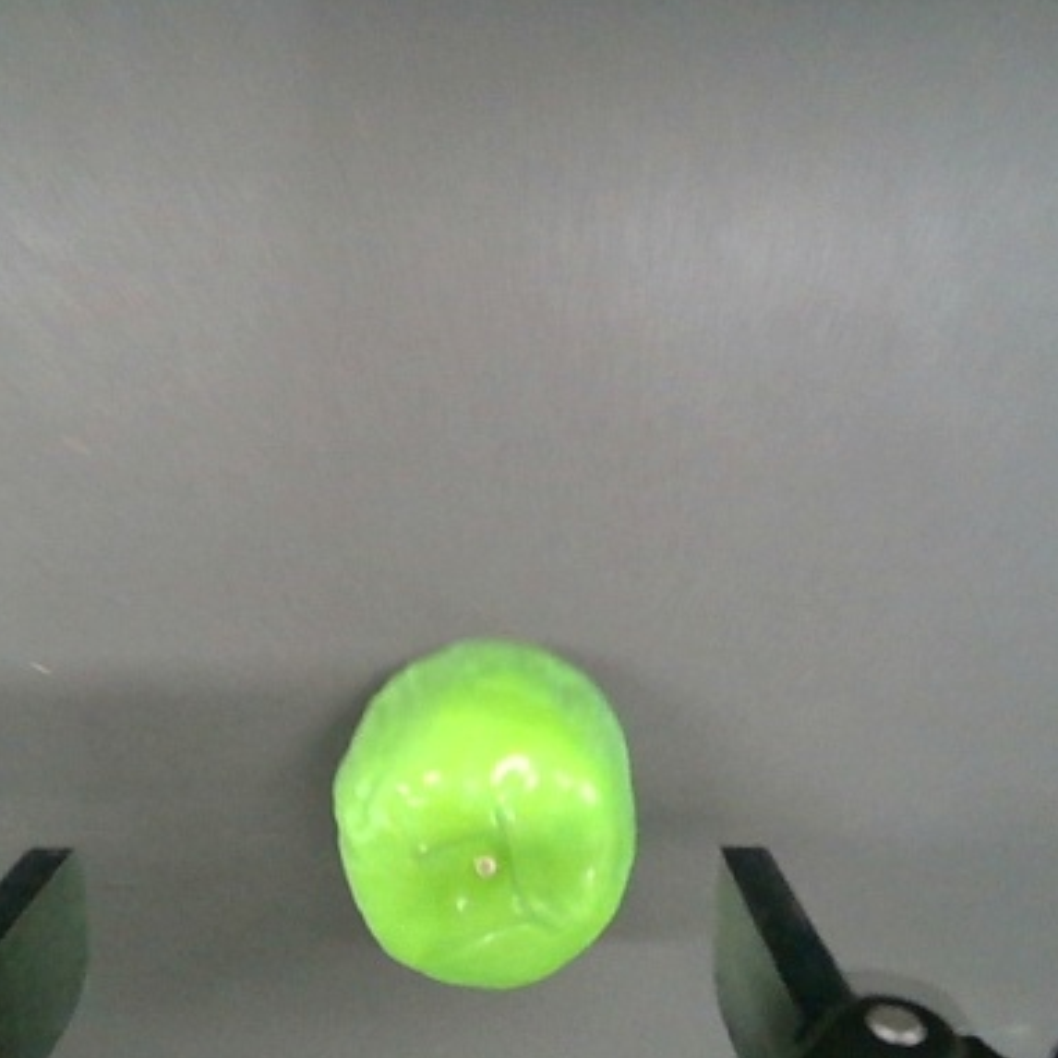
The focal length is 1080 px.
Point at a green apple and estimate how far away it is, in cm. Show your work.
Location: (486, 815)
Opposite edges: (336, 814), (632, 814)
Size in the image = 632 − 336 = 296 px
Real size ≈ 6.3 cm
Distance = focal length × real size / size in the image = 1080 × 6.3 / 296 = 23.0 cm
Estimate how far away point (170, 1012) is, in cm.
29.9
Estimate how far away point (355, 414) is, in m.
0.292
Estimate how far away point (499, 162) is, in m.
0.288
